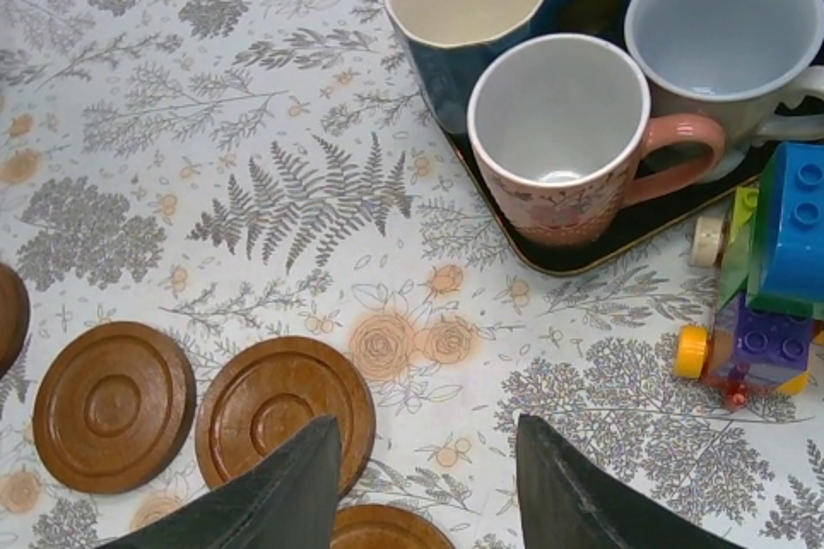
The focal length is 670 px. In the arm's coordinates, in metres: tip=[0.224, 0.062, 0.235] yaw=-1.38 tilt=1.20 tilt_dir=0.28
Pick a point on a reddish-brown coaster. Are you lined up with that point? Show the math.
Reddish-brown coaster: pixel (115, 402)
Spot straight below the gripper: (525, 506)
Gap right in the image ≈ -0.255 m
Gap up in the image ≈ 0.067 m
Image right, in the arm's axes = (cos(yaw), sin(yaw)) = (cos(-1.38), sin(-1.38)) = (0.190, -0.982)
Image up, in the arm's axes = (-sin(yaw), cos(yaw)) = (0.982, 0.190)
Move = gap right * image right + gap up * image up = -0.255 * (0.190, -0.982) + 0.067 * (0.982, 0.190) = (0.017, 0.263) m
Target = tip + move = (0.224, 0.062) + (0.017, 0.263) = (0.241, 0.325) m
Length of the move = sqrt(0.017^2 + 0.263^2) = 0.264 m
Lined up (within 0.02 m)? 0.264 >= 0.02, so no
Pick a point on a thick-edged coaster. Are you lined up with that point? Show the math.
Thick-edged coaster: pixel (286, 382)
Spot straight below the gripper: (525, 506)
Gap right in the image ≈ -0.138 m
Gap up in the image ≈ 0.073 m
Image right, in the arm's axes = (cos(yaw), sin(yaw)) = (cos(-1.38), sin(-1.38)) = (0.190, -0.982)
Image up, in the arm's axes = (-sin(yaw), cos(yaw)) = (0.982, 0.190)
Move = gap right * image right + gap up * image up = -0.138 * (0.190, -0.982) + 0.073 * (0.982, 0.190) = (0.045, 0.149) m
Target = tip + move = (0.224, 0.062) + (0.045, 0.149) = (0.269, 0.211) m
Length of the move = sqrt(0.045^2 + 0.149^2) = 0.156 m
Lined up (within 0.02 m)? 0.156 >= 0.02, so no
